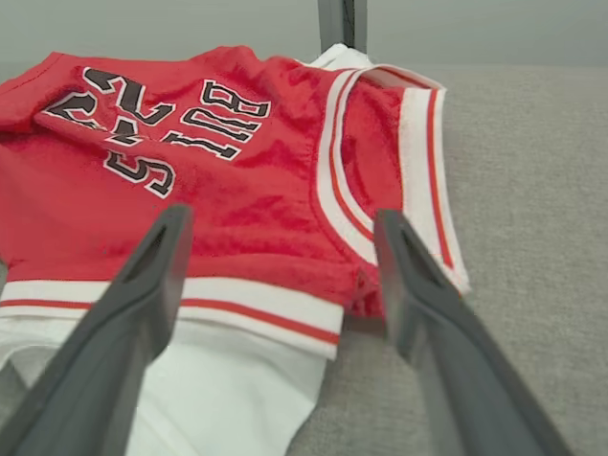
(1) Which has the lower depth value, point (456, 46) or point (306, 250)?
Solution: Point (306, 250) is closer.
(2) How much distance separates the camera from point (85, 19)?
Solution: About 76.5 centimetres from the camera.
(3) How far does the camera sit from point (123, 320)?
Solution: About 7.7 centimetres.
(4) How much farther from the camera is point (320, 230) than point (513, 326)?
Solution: Estimated 3.6 centimetres.
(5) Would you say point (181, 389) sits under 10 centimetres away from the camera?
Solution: no
